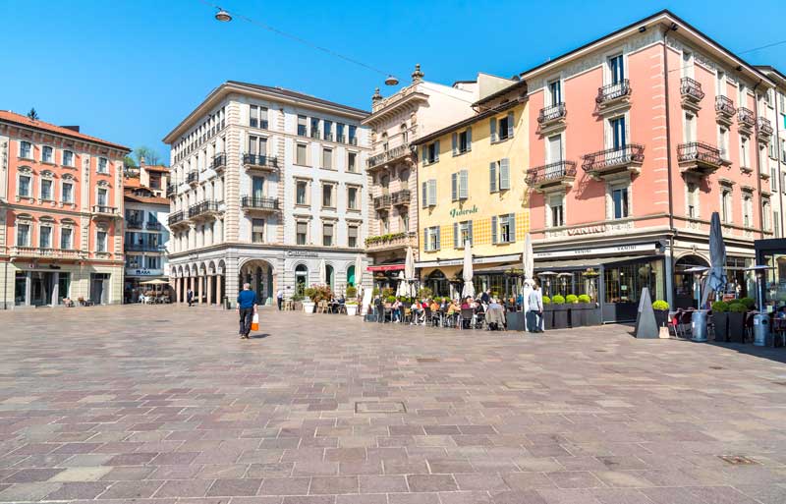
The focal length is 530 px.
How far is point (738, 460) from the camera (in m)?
4.631
